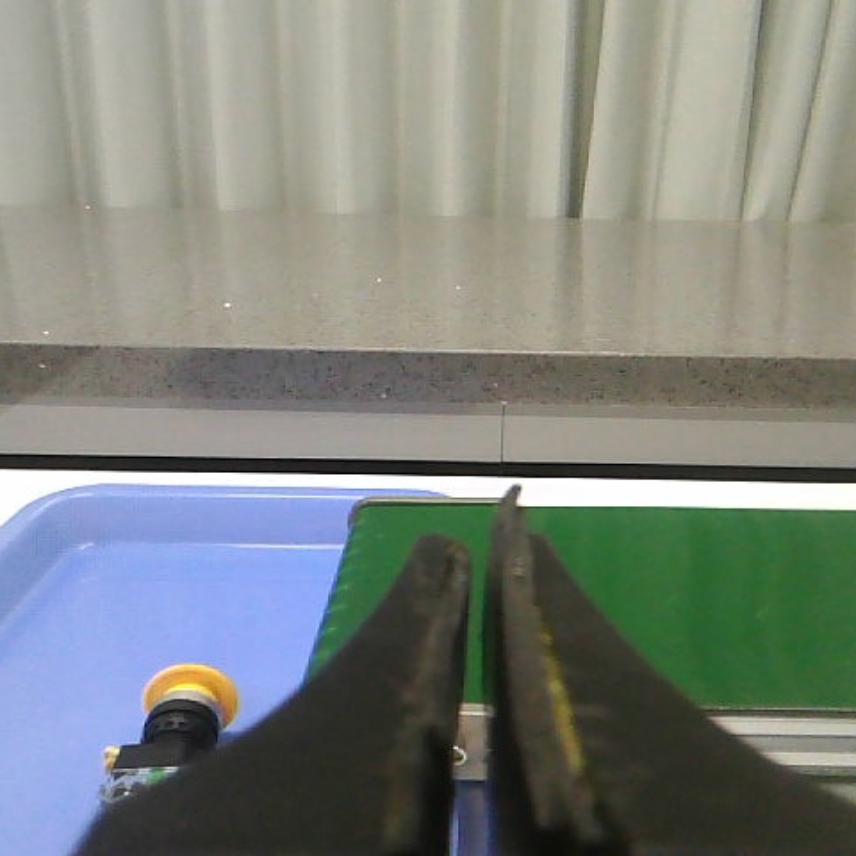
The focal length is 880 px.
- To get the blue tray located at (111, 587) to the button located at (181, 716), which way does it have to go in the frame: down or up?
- Down.
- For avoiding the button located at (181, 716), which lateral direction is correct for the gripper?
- Right.
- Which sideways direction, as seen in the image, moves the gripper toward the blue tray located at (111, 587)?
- Left.
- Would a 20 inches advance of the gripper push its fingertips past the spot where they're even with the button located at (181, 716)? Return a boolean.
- True
